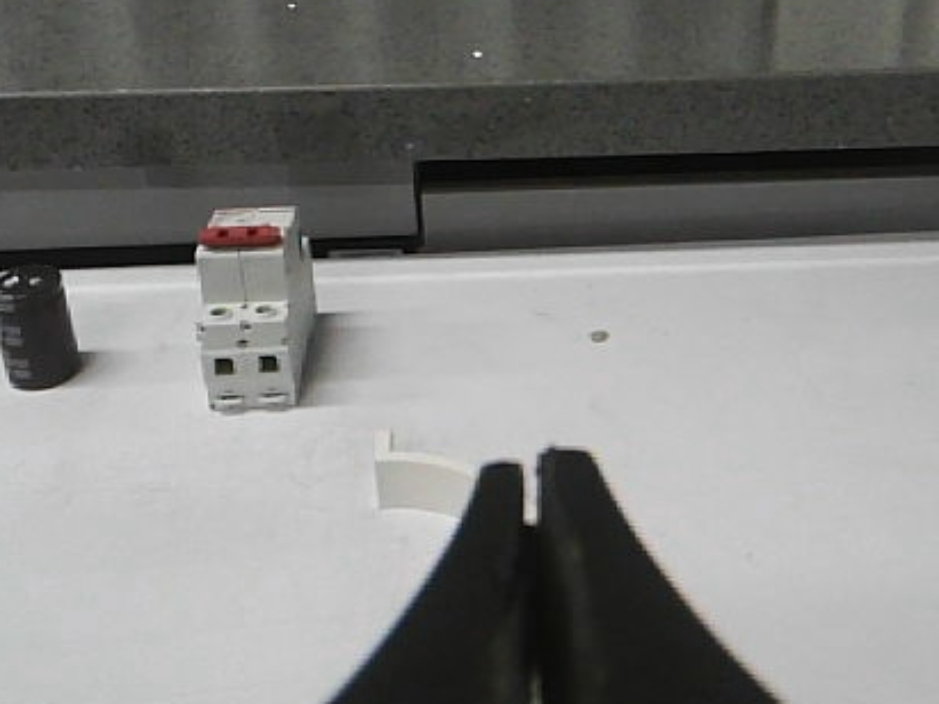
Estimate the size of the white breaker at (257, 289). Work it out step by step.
True size ≈ 8.3 cm
Endpoints: (257, 209), (257, 408)
Size in pixels = 408 - 209 = 199 px
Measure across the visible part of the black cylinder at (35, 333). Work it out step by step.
True size ≈ 5.2 cm
Endpoints: (18, 269), (51, 388)
Size in pixels = √((51 - 18)² + (388 - 269)²) = 123 px
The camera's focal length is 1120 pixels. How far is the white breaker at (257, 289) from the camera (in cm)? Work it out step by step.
Depth = focal length · true size / size in pixels = 1120 · 8.3 / 199 = 46.7 cm
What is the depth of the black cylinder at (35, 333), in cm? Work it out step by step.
Depth = focal length · true size / size in pixels = 1120 · 5.2 / 123 = 47.3 cm
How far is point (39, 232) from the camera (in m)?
0.58
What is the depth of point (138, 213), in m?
0.57
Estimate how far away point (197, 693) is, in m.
0.34
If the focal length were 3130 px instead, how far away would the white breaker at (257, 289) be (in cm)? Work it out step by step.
Depth = focal length · true size / size in pixels = 3130 · 8.3 / 199 = 130.5 cm
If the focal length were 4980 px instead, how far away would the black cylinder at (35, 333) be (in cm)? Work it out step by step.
Depth = focal length · true size / size in pixels = 4980 · 5.2 / 123 = 210.5 cm
